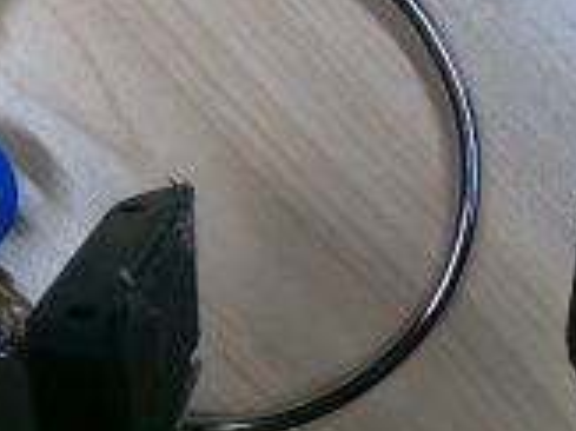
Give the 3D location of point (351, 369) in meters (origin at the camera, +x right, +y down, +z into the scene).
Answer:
(0.011, 0.026, 0.129)

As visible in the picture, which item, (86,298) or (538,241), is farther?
(538,241)

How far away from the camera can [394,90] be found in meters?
0.12

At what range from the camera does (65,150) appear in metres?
0.12

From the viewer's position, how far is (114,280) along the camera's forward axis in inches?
2.96

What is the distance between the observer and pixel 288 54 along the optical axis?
0.12 meters

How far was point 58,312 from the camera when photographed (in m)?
0.07

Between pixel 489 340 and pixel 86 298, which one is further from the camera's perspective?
pixel 489 340

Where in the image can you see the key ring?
(284,150)

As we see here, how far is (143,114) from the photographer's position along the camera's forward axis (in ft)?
0.41

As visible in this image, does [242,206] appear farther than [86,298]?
Yes

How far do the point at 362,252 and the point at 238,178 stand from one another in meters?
0.02

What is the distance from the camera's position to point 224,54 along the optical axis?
123 mm

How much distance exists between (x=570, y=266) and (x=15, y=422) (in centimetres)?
9.5

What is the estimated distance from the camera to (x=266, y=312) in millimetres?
128

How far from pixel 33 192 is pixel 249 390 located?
48 mm

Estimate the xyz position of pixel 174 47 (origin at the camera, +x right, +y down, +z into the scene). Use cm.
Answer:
(-1.8, -2.7, 12.2)

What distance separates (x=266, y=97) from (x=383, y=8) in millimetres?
23
